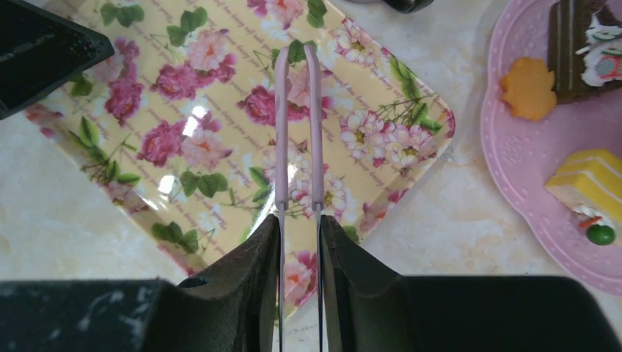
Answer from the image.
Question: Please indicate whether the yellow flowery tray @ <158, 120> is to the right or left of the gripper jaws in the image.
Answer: left

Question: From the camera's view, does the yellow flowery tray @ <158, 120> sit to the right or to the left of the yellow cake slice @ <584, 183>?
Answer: left

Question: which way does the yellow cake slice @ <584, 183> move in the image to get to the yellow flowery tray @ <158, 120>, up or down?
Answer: up

